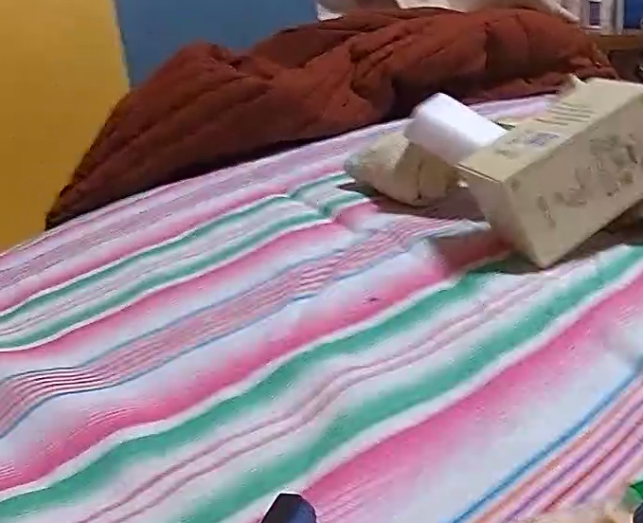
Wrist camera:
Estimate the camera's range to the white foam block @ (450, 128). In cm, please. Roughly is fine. The depth is 32 centimeters.
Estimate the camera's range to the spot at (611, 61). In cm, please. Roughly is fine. The depth is 119 centimeters.
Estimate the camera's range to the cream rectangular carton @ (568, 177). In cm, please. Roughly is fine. The depth is 25 centimeters.
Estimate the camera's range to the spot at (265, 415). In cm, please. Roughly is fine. The depth is 20 centimeters.
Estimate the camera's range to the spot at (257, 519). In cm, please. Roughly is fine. The depth is 16 centimeters.
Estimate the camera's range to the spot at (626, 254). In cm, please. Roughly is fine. The depth is 26 centimeters.
